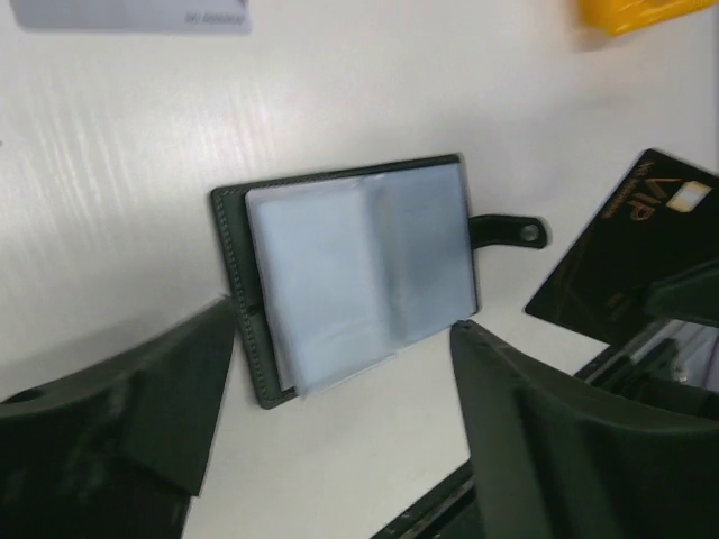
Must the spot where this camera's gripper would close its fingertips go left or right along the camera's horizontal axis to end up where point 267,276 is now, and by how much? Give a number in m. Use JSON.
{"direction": "left", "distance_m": 0.035}

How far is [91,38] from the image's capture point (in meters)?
0.16

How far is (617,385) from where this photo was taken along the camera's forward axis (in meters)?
0.42

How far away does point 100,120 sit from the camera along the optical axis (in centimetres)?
16.1

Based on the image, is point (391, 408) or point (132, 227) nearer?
point (132, 227)

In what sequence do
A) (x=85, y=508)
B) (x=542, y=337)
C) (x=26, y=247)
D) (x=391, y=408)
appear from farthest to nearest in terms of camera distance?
(x=542, y=337), (x=391, y=408), (x=26, y=247), (x=85, y=508)

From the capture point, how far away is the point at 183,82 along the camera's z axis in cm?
17.7

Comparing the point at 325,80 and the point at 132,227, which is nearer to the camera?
the point at 132,227

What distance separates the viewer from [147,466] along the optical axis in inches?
3.70

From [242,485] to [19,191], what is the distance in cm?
15.2

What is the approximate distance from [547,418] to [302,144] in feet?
0.55

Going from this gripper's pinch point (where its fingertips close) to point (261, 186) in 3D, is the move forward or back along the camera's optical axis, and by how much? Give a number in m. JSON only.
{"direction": "forward", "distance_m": 0.046}

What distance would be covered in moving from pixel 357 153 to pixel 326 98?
0.03 meters

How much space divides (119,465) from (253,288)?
4.58 inches

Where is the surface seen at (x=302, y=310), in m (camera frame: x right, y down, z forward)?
(-0.028, 0.016, 0.205)

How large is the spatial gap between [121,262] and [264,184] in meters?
0.07

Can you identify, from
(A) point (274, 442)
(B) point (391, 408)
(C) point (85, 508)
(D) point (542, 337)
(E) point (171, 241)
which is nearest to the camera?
(C) point (85, 508)

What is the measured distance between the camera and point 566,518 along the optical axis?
7.4 cm

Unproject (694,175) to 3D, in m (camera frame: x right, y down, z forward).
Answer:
(0.123, -0.037, 0.161)

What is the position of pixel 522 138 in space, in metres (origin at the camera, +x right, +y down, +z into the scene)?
(0.113, -0.096, 0.308)

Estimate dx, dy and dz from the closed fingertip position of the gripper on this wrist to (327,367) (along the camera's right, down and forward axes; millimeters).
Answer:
(-11, 27, 66)

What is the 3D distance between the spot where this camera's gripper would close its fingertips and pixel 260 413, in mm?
86

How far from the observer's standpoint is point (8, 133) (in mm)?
146

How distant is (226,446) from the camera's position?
19.9 cm

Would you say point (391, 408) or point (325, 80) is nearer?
point (325, 80)

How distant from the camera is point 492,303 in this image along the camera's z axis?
0.30 metres
